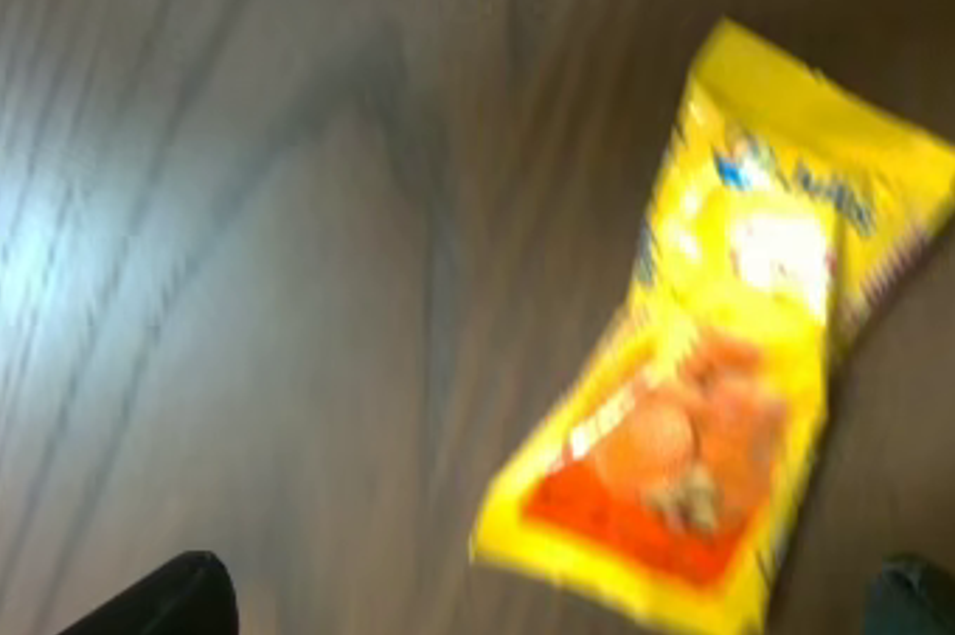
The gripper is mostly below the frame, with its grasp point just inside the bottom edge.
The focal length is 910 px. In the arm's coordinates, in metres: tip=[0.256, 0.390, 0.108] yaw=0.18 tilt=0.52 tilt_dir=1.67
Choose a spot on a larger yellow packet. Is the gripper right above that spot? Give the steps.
Larger yellow packet: at (647, 490)
Going straight down, the gripper lands at: (516, 494)
Gap right in the picture ≈ 0.027 m
Gap up in the picture ≈ 0.001 m
Picture right, in the arm's axes = (cos(yaw), sin(yaw)) = (cos(0.18), sin(0.18)) = (0.984, 0.179)
Picture up, in the arm's axes = (-sin(yaw), cos(yaw)) = (-0.179, 0.984)
Move = gap right * picture right + gap up * picture up = 0.027 * (0.984, 0.179) + 0.001 * (-0.179, 0.984) = (0.026, 0.006) m
Goal = tip + move = (0.256, 0.390) + (0.026, 0.006) = (0.282, 0.396) m
Distance to move = sqrt(0.026^2 + 0.006^2) = 0.027 m
Lined up (within 0.02 m)? 0.027 >= 0.02, so no
